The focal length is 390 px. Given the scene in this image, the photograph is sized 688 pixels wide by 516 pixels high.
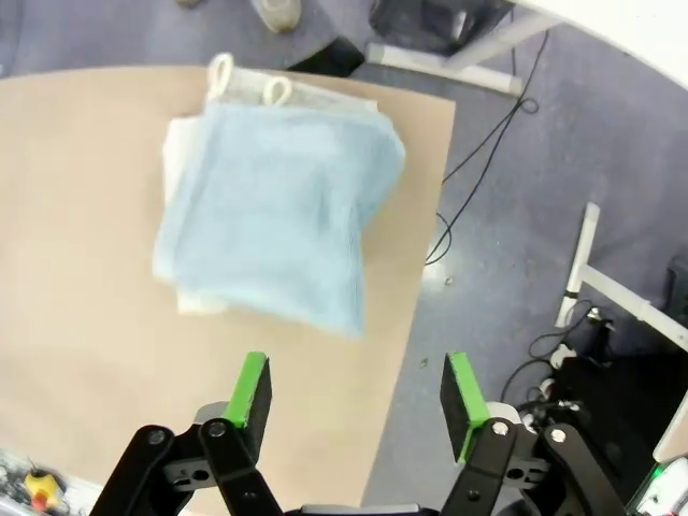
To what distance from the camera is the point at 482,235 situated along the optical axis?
129.0 centimetres

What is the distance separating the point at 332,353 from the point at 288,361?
47mm

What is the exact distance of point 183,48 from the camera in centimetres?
104.7

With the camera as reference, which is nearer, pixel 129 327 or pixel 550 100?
pixel 129 327

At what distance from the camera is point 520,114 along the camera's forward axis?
3.804 ft

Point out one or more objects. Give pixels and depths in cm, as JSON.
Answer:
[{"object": "blue-grey towel", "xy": [274, 215], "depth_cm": 27.6}]

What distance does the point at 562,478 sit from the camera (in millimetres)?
80

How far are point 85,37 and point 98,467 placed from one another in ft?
4.48

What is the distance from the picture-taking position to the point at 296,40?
1066mm

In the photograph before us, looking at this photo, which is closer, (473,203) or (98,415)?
(98,415)

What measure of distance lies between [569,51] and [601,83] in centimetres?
18.1

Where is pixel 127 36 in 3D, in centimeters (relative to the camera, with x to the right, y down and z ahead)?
(-74.4, -78.3, 100.9)

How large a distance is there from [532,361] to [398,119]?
145.0cm

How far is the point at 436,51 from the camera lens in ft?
3.56

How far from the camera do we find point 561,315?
1383 mm

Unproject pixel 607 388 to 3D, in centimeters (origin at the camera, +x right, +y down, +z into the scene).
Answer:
(92.9, 43.3, 112.1)

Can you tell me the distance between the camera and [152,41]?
3.369 feet

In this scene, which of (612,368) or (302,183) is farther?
(612,368)
